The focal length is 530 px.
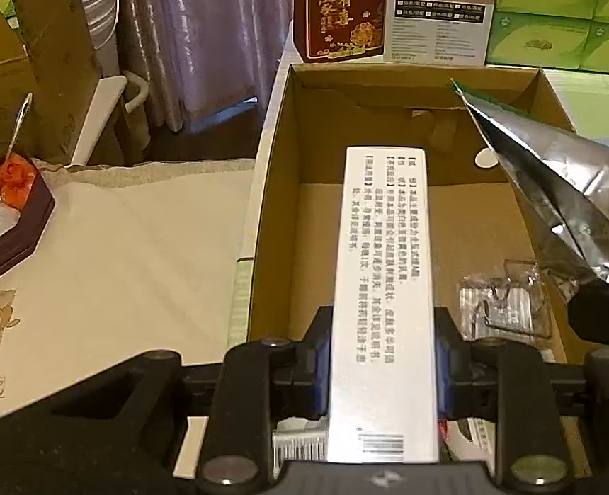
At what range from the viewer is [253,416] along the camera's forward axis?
0.08 metres

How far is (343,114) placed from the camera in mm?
431

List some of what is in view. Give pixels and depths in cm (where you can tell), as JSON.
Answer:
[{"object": "clear plastic packet", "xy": [503, 307]}, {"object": "foil bag", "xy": [602, 201], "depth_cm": 15.4}, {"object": "open cardboard box", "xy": [271, 194]}, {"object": "long white box", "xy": [382, 279], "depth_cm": 13.6}]

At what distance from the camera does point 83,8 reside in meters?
1.16

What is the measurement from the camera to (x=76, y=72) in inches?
44.27

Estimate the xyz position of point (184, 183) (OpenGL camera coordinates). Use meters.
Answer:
(-0.214, 0.109, -0.913)

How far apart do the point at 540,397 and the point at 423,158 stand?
0.323ft

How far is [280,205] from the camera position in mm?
364

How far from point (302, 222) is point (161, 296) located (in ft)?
1.23

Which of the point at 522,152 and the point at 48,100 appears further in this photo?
the point at 48,100

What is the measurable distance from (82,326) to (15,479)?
74.3 cm

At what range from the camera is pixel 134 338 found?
2.340 feet

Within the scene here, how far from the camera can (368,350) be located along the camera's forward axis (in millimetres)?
125

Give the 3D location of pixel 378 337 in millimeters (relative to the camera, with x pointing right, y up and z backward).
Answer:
(18, -22, -126)

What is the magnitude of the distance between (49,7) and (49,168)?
0.34m

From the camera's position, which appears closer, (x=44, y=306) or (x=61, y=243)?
(x=44, y=306)

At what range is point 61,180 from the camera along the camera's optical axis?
95.2 centimetres

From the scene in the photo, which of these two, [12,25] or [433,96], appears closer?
[433,96]
